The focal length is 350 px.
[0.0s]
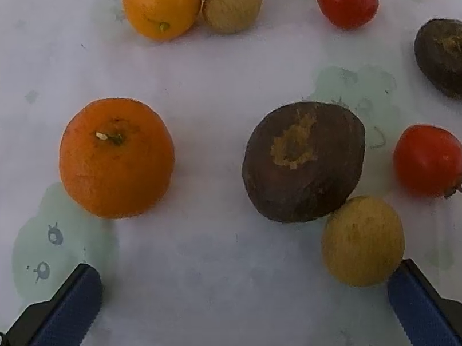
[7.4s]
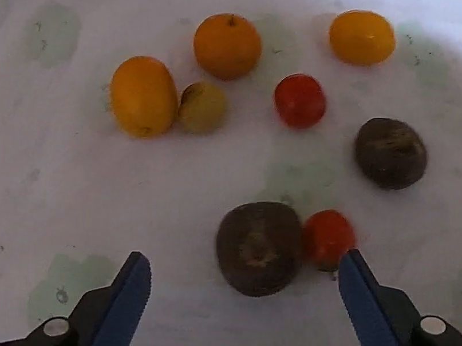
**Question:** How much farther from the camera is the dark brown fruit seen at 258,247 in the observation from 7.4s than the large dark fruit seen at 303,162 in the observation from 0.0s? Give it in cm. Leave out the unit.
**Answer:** 3.9

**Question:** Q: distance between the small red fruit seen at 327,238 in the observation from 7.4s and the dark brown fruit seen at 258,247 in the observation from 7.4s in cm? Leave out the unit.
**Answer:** 3.2

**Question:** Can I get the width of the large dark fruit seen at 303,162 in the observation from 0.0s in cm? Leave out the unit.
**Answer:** 3.7

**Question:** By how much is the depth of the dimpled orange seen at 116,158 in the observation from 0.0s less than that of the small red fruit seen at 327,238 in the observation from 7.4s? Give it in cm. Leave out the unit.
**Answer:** 5.3

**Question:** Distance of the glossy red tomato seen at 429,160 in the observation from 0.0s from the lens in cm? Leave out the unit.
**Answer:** 10.5

